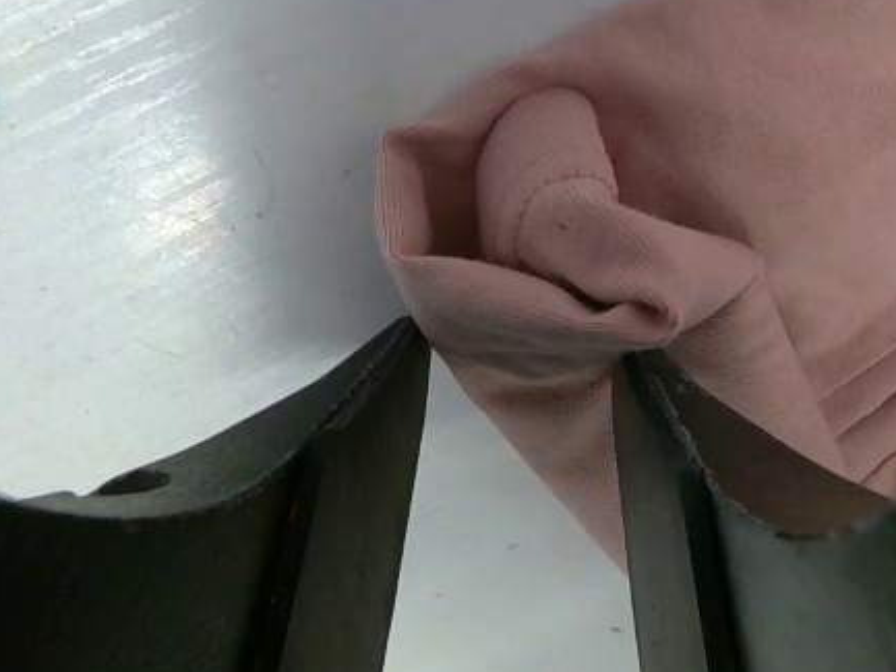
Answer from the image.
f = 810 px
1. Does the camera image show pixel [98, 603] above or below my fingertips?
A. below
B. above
A. below
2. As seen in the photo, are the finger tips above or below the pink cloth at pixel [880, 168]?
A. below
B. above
A. below
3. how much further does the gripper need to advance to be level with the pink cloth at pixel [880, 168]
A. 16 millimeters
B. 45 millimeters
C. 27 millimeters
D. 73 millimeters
C. 27 millimeters
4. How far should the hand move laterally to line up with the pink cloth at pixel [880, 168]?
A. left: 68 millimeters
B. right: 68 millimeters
B. right: 68 millimeters
